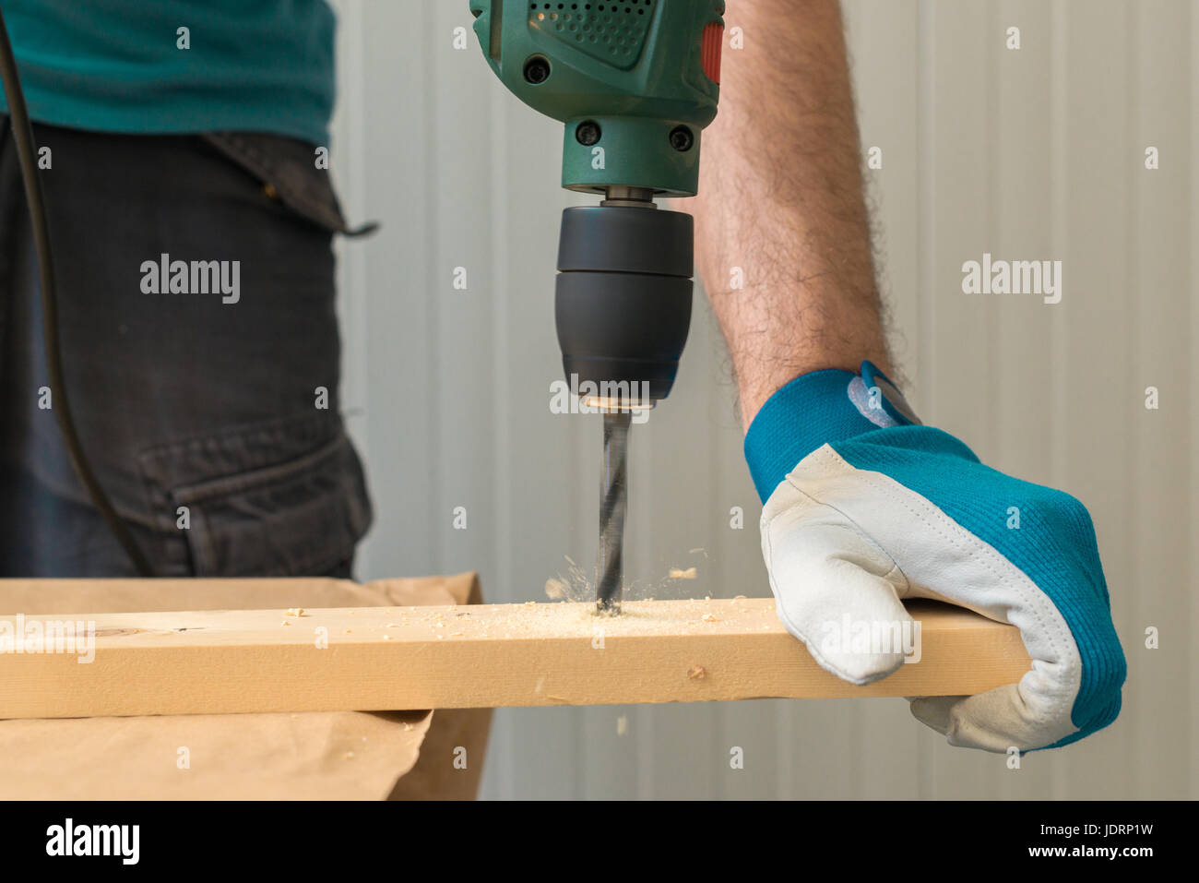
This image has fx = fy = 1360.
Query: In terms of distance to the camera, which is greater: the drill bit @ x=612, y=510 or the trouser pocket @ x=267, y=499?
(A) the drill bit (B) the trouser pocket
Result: B
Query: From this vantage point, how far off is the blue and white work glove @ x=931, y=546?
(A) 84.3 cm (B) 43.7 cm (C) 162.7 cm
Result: B
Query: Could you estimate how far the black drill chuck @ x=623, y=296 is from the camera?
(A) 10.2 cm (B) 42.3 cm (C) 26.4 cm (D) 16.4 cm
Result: B
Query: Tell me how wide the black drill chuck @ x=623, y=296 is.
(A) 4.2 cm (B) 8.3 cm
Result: A
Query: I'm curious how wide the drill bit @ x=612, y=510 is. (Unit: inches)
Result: 0.3 in
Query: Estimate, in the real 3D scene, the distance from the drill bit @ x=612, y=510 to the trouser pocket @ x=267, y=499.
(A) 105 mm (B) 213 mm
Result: B
